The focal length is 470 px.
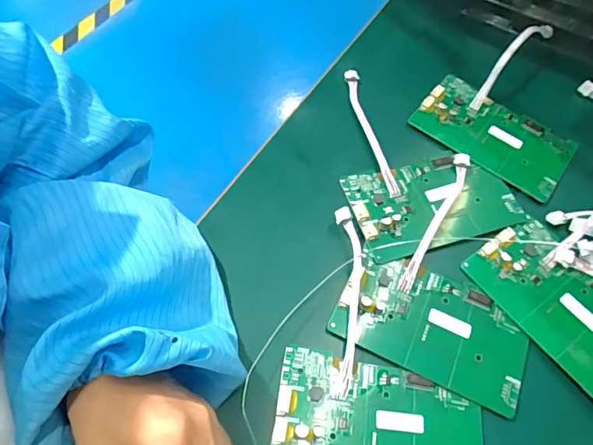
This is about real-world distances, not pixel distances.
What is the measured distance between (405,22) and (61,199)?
389mm

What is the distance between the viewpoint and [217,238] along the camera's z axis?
35.1cm

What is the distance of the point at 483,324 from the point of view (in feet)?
1.09

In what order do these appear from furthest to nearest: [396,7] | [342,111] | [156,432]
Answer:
1. [396,7]
2. [342,111]
3. [156,432]

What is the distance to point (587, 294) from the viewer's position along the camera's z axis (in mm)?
343

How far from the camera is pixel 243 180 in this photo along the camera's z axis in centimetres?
38.4

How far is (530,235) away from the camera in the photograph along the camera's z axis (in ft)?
1.21

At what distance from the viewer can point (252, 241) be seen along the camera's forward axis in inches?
13.94

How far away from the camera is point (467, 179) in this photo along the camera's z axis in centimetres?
39.0

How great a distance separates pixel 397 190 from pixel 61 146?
0.25 metres

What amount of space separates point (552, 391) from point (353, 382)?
135 mm

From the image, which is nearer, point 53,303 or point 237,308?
point 53,303

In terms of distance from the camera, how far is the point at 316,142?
1.326ft

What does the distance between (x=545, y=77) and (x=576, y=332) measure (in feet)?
0.87

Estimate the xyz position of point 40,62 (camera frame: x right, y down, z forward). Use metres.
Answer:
(-0.169, -0.106, 0.309)

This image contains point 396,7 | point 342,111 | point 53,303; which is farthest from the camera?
point 396,7

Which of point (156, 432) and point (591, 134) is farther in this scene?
point (591, 134)

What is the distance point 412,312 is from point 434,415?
6.9 centimetres

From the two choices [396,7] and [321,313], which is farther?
[396,7]

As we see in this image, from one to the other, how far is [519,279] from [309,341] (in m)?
0.17

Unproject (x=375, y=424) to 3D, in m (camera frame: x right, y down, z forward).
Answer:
(0.050, 0.129, 0.297)

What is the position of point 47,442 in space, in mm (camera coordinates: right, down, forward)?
(-128, 113, 241)

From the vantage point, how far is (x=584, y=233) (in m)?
0.36
